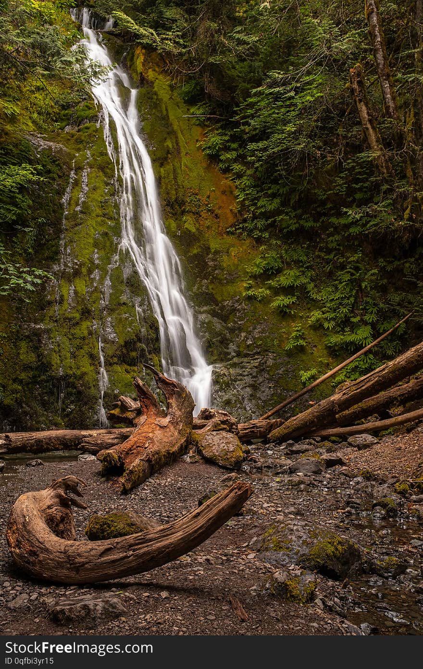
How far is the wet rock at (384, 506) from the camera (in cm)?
432.8
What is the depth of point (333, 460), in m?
6.172
